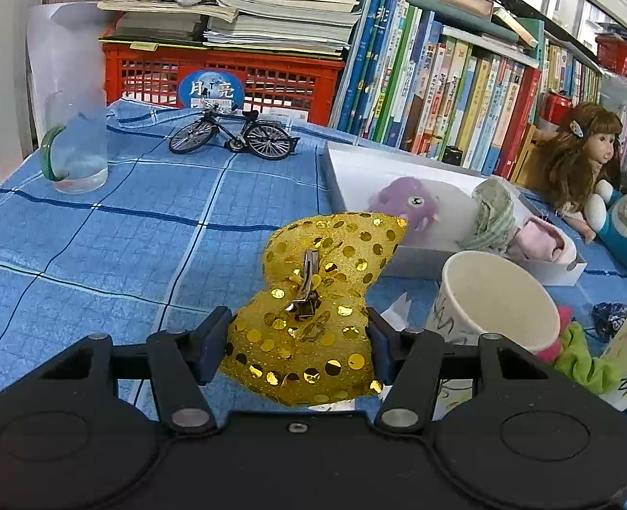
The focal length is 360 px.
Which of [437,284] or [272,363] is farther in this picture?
[437,284]

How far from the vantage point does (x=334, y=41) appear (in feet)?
1.43

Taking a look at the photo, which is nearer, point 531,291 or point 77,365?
point 77,365

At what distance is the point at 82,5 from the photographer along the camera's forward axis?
33.5 centimetres

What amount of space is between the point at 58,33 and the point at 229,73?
0.27 metres

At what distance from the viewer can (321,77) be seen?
47.3 centimetres

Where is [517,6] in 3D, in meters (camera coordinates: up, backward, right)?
(0.459, -0.473, 0.399)

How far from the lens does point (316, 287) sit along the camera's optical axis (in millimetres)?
144

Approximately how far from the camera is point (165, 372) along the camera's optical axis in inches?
3.01

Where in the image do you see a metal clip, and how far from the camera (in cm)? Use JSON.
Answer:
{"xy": [307, 283], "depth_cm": 14.4}

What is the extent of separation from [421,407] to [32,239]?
0.32 m

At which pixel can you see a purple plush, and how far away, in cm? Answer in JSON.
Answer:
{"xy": [410, 202], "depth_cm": 32.7}

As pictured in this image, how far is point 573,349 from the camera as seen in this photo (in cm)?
20.3

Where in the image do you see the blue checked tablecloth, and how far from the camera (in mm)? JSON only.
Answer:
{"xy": [85, 261], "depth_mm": 238}

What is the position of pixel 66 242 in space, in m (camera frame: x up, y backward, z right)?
(0.007, -0.250, -0.207)

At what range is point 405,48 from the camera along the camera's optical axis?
0.48 metres

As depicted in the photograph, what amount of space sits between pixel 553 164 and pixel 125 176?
26.00 inches

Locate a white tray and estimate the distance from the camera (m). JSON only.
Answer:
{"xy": [362, 166], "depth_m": 0.468}

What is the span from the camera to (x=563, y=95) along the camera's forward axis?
50.5 cm

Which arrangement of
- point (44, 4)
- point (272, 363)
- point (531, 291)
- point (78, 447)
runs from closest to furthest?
1. point (78, 447)
2. point (272, 363)
3. point (531, 291)
4. point (44, 4)
